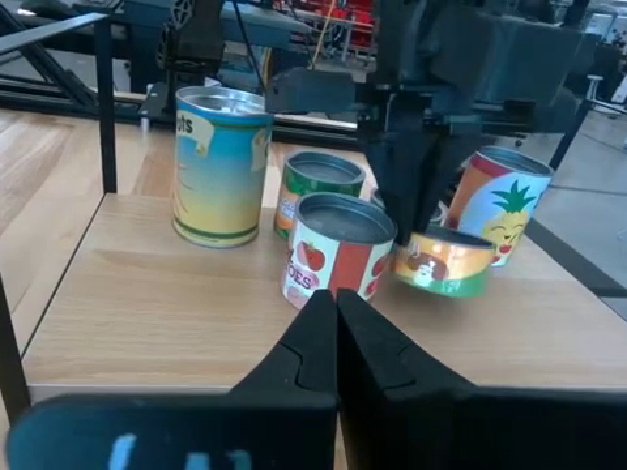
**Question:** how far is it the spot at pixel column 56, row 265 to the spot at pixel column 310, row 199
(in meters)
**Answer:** Approximately 0.207 meters.

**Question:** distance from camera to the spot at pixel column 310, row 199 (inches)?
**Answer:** Its depth is about 10.8 inches.

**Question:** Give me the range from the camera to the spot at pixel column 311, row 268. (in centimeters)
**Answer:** It's roughly 24.4 centimeters from the lens.

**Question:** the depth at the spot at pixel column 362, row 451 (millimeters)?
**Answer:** I'd estimate 72 millimeters.

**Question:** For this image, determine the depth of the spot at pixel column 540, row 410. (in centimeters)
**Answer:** The spot at pixel column 540, row 410 sits about 3.5 centimeters away.

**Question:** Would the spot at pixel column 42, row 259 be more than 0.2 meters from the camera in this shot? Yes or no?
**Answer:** yes

